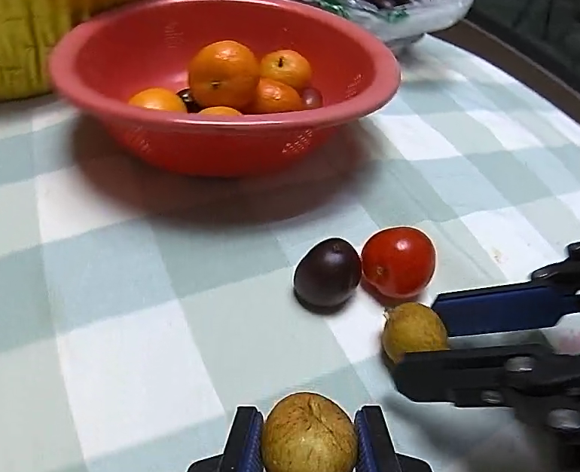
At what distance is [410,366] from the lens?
0.148 m

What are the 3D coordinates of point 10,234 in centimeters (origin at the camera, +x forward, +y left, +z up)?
(19.9, 13.7, 0.5)

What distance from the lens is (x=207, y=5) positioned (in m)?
0.306

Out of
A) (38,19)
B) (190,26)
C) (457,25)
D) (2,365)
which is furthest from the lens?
(457,25)

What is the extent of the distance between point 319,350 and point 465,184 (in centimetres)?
16.2

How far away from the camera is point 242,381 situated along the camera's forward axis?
6.51 inches

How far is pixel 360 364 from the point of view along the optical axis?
17.8 cm

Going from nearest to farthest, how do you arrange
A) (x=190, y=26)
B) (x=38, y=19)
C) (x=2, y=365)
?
(x=2, y=365), (x=38, y=19), (x=190, y=26)

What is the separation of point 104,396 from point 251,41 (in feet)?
0.872

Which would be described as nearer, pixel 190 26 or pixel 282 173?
pixel 282 173

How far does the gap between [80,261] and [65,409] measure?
0.234ft

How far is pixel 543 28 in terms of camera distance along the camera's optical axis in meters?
2.262

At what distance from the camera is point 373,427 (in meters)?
0.105

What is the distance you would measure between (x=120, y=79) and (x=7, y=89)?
0.300 ft

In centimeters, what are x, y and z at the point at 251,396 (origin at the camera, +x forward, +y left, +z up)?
(16.1, 1.4, -5.8)

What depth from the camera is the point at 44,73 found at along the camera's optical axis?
28.0cm

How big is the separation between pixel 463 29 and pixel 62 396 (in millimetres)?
2547

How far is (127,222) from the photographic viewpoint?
21.5 centimetres

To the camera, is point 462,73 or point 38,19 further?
point 462,73

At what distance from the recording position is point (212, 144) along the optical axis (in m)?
0.203

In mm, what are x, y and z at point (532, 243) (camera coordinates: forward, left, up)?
(251, -144, 0)

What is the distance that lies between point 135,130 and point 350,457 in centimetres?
16.5

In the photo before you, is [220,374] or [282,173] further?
[282,173]
